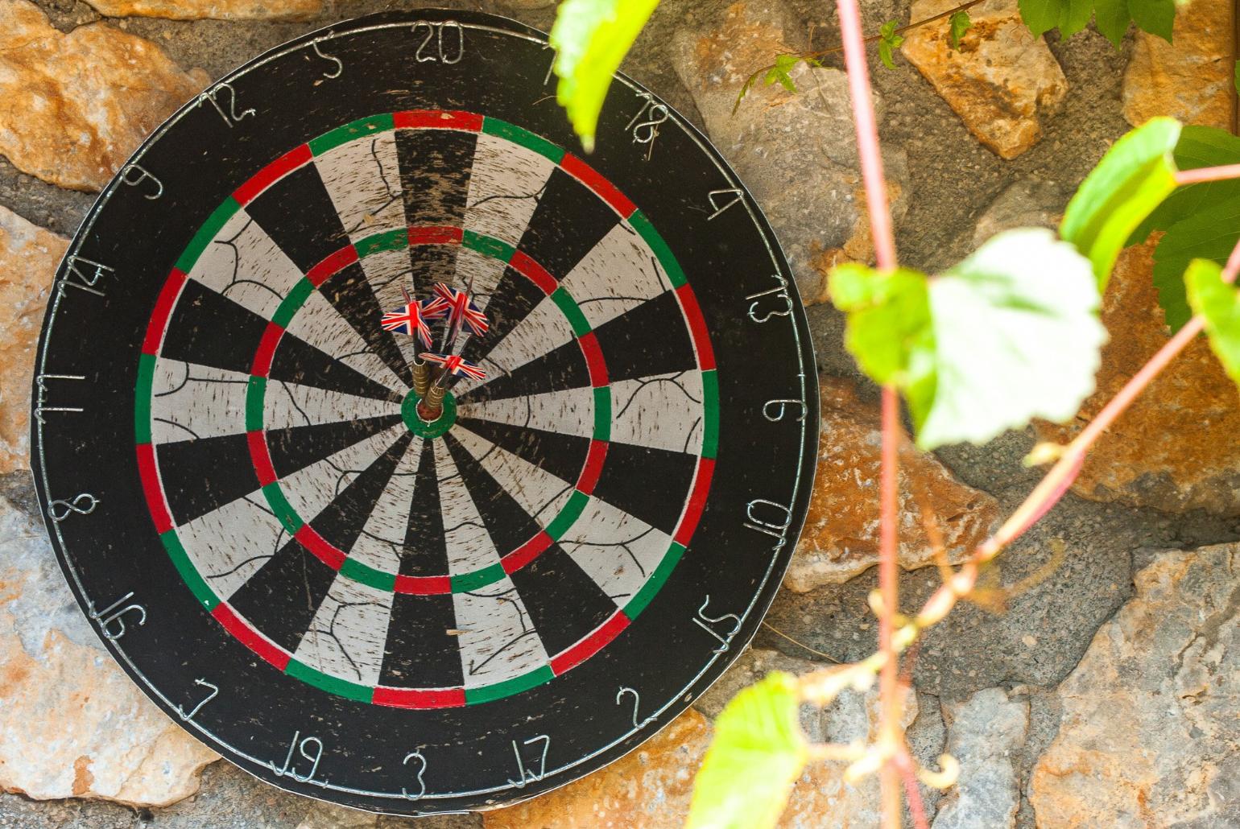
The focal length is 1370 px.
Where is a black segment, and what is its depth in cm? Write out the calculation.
Pixel: (425, 521)
Endpoints: (423, 575), (428, 440)
Apparent span = sqrt((428 - 423)^2 + (575 - 440)^2) = 135 px
Physical span: about 8.2 cm
Depth = focal length * physical span / apparent span = 1370 * 8.2 / 135 = 83.2 cm
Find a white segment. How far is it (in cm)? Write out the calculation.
Pixel: (541, 411)
Endpoints: (458, 410), (593, 411)
Apparent span = sqrt((593 - 458)^2 + (411 - 410)^2) = 135 px
Physical span: about 8.2 cm
Depth = focal length * physical span / apparent span = 1370 * 8.2 / 135 = 83.2 cm
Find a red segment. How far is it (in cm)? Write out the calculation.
Pixel: (418, 697)
Endpoints: (372, 697), (464, 698)
Apparent span = sqrt((464 - 372)^2 + (698 - 697)^2) = 92 px
Physical span: about 5.4 cm
Depth = focal length * physical span / apparent span = 1370 * 5.4 / 92 = 80.4 cm
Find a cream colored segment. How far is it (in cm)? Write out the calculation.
Pixel: (461, 519)
Endpoints: (438, 440), (477, 570)
Apparent span = sqrt((477 - 438)^2 + (570 - 440)^2) = 136 px
Physical span: about 8.2 cm
Depth = focal length * physical span / apparent span = 1370 * 8.2 / 136 = 82.6 cm
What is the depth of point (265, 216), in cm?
78.1
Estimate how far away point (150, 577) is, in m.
0.785
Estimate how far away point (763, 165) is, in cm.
80.1
